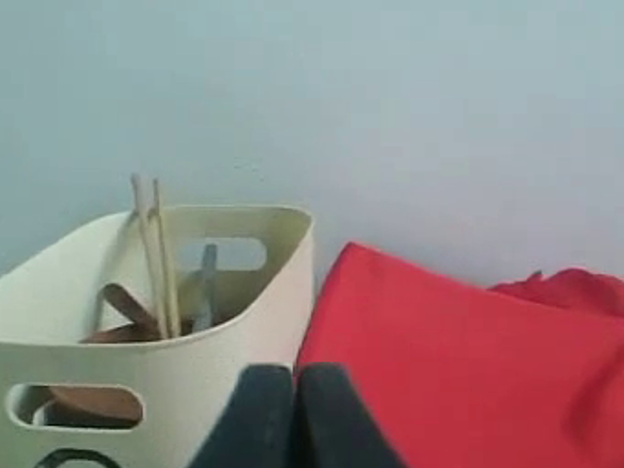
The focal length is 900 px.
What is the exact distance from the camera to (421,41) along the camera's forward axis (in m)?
0.657

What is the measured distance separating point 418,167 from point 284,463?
606 millimetres

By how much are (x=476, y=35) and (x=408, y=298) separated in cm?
19.8

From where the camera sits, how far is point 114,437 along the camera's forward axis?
47.7cm

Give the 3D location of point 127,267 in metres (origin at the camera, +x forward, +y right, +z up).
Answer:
(0.670, -0.137, -0.025)

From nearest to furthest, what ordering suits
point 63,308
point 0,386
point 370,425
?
1. point 370,425
2. point 0,386
3. point 63,308

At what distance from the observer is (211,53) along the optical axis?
0.692 metres

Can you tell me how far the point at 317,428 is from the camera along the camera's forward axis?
0.321 feet

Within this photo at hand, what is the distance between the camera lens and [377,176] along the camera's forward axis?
0.698m

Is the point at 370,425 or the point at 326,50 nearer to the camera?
the point at 370,425

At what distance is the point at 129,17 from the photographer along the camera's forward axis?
2.285 feet

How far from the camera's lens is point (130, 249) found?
675 mm

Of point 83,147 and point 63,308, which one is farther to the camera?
point 83,147

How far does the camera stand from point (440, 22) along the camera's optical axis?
2.133 feet

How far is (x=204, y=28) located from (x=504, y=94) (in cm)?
23.2

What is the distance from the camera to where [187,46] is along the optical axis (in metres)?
0.695

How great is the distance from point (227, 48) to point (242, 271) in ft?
0.566

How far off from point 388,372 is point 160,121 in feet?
0.897

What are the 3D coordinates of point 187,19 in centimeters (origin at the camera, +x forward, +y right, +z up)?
(68.7, -9.6, 16.6)

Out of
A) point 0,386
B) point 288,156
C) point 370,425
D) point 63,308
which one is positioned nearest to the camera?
point 370,425

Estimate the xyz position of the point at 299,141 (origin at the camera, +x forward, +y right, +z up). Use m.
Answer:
(0.701, -0.010, 0.072)

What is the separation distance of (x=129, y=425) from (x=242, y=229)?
213 mm

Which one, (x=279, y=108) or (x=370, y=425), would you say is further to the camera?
(x=279, y=108)
